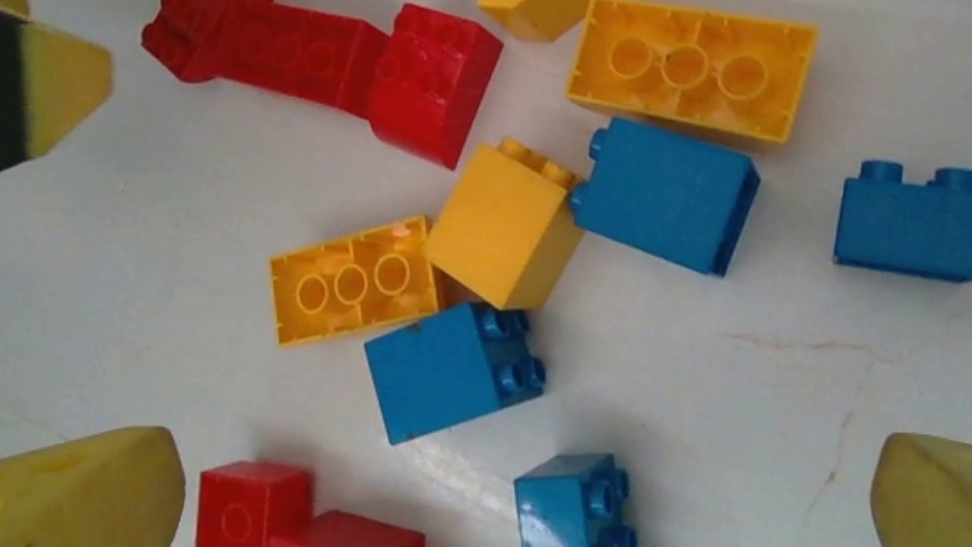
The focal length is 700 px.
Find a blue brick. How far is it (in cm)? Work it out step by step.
Position in the image: (460, 365)
Endpoints: (376, 392), (525, 342)
Size in pixels = sqrt((525 - 376)**2 + (392 - 342)**2) = 157 px
Real size ~ 4.7 cm
Distance from the camera = focal length * real size / size in pixels = 700 * 4.7 / 157 = 21.0 cm
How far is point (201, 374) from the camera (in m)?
0.28
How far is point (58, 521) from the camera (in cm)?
7.2
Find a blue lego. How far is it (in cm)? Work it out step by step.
Position in the image: (670, 195)
Endpoints: (643, 249), (685, 137)
Size in pixels = sqrt((685 - 643)**2 + (249 - 137)**2) = 120 px
Real size ~ 3.1 cm
Distance from the camera = focal length * real size / size in pixels = 700 * 3.1 / 120 = 18.1 cm
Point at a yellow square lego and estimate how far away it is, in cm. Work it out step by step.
Position in the image: (504, 236)
Endpoints: (474, 293), (547, 159)
Size in pixels = sqrt((547 - 474)**2 + (293 - 159)**2) = 153 px
Real size ~ 4.6 cm
Distance from the camera = focal length * real size / size in pixels = 700 * 4.6 / 153 = 21.0 cm
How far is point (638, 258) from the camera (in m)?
0.21
